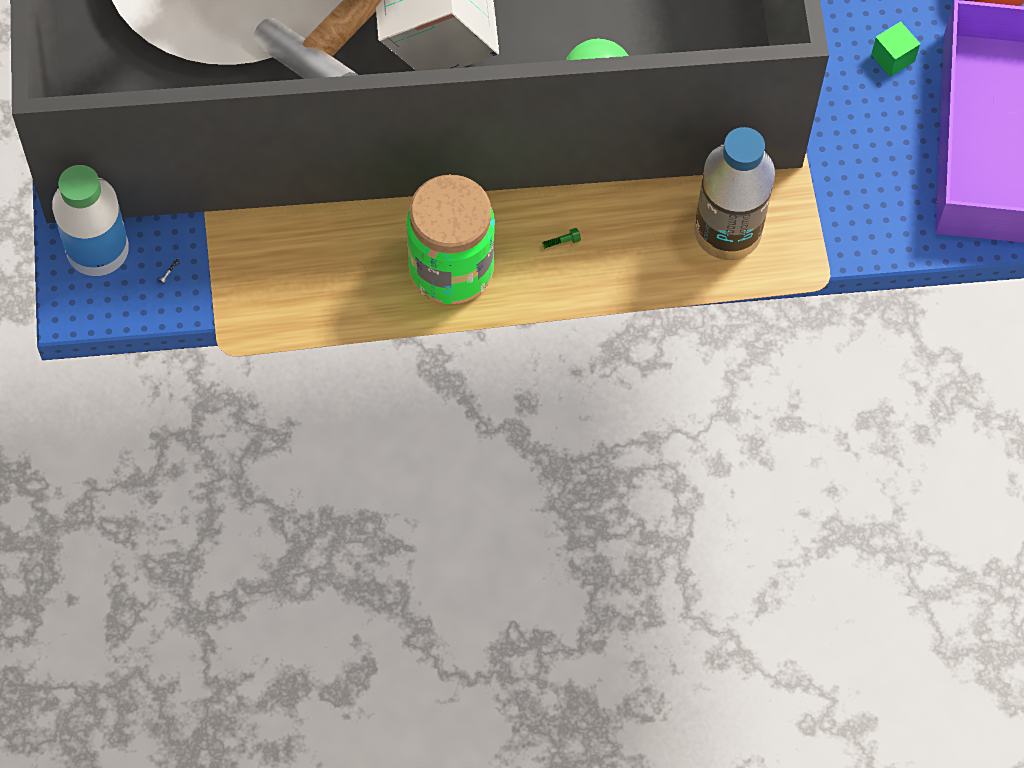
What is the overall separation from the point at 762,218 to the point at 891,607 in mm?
992

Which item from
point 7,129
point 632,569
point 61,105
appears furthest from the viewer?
point 7,129

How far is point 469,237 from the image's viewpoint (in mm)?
1928

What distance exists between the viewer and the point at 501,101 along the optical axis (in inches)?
76.08

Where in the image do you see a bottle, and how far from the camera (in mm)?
[734, 196], 1946 mm

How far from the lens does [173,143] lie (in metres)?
1.945

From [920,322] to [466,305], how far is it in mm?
1135

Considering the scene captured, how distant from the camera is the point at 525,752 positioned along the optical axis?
9.215 ft

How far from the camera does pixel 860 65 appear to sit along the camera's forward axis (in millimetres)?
2111

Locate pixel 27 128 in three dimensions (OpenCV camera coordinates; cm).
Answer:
(-35.6, -18.8, 190.5)

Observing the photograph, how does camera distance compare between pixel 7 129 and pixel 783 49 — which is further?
pixel 7 129

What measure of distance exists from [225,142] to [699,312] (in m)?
1.167

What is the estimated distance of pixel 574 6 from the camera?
212.6 centimetres

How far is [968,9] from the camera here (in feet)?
6.838

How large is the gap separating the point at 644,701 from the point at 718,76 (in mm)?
1073

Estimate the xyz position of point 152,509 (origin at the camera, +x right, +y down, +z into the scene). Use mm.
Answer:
(-404, 141, 2918)

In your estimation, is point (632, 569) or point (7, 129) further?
point (7, 129)

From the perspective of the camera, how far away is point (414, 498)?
2.928 m
